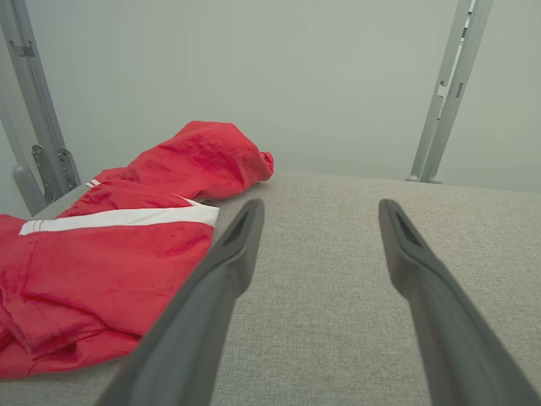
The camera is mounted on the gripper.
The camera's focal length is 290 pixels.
Quick one: point (419, 92) or point (196, 281), which is farther out from the camera?
=> point (419, 92)
Quick one: point (341, 347) or point (289, 16), which is farther out from the camera?
=> point (289, 16)
Quick one: point (181, 6) or point (462, 221), which is farther out from the camera?
=> point (181, 6)
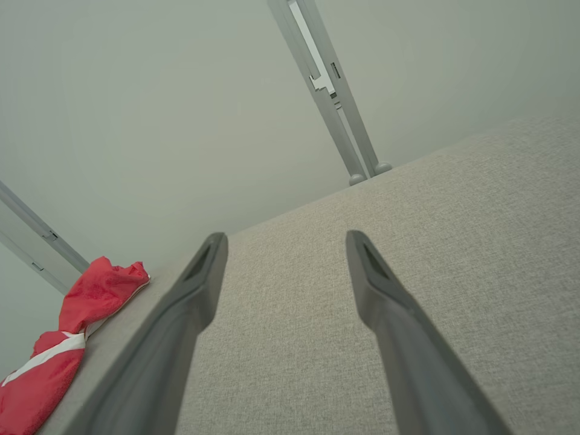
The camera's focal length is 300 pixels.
Quick one: point (564, 217) or point (270, 165), which is farther out from the camera?
=> point (270, 165)
Quick one: point (560, 268) or point (458, 42), which is farther out from the camera?
=> point (458, 42)
Quick one: point (325, 342) or point (241, 151), which is farther out from the camera?
=> point (241, 151)
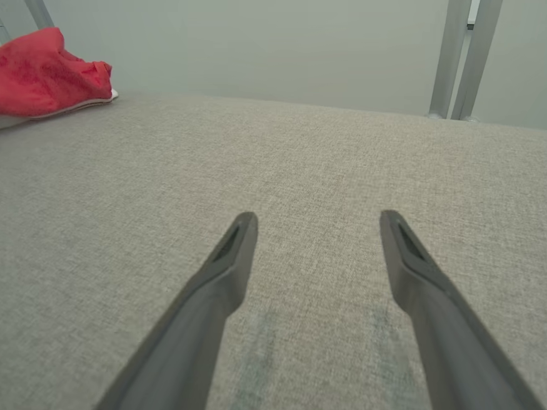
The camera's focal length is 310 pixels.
Quick one: point (230, 124) or point (167, 79), which is farther out from the camera?
=> point (167, 79)
Quick one: point (8, 224) or point (82, 313), which is farther out from the camera?
=> point (8, 224)
Quick one: point (205, 301) or point (501, 264), which is farther out from the camera?
=> point (501, 264)
